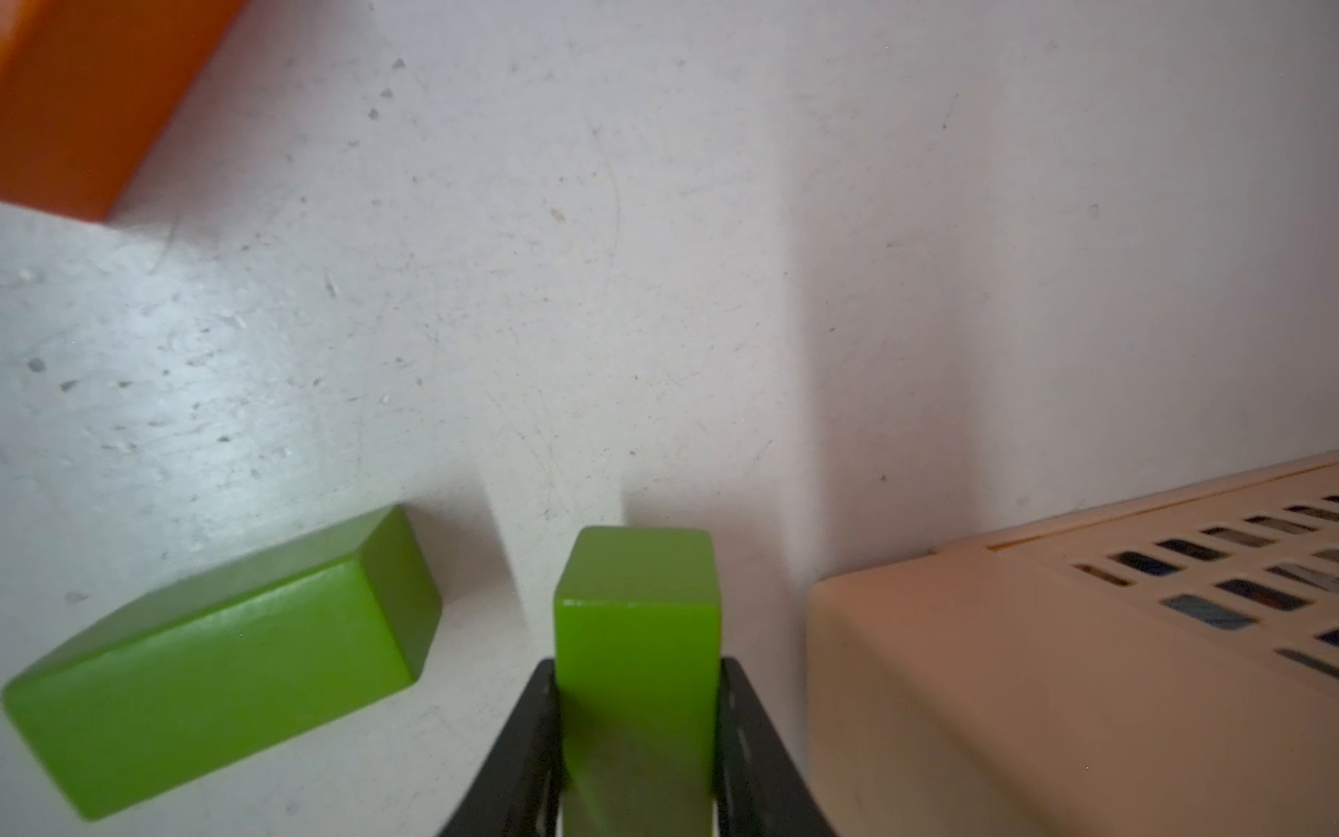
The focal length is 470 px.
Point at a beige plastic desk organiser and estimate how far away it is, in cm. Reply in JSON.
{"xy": [1081, 675], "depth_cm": 9.7}
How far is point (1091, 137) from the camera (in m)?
0.15
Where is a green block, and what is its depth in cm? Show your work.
Location: (639, 594)
Edge pixels: (557, 682), (717, 682)
Apparent span = 717 - 557 = 160 px
Physical span ≈ 2.8 cm
Depth = focal length * physical span / apparent span = 470 * 2.8 / 160 = 8.2 cm
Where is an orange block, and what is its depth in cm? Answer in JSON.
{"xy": [100, 62], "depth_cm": 7.6}
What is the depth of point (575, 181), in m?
0.11
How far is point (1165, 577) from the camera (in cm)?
12.8
